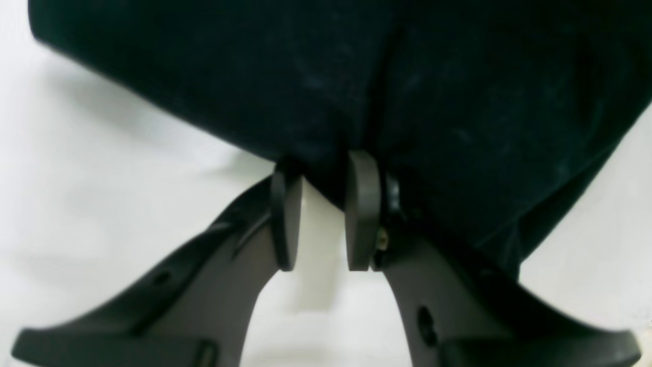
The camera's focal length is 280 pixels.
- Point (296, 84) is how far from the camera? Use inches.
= 4.1
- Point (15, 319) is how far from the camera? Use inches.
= 4.9
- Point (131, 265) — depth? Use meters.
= 0.121
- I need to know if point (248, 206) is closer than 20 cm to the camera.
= yes
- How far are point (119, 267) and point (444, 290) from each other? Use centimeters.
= 13.3
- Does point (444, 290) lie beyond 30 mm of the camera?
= yes
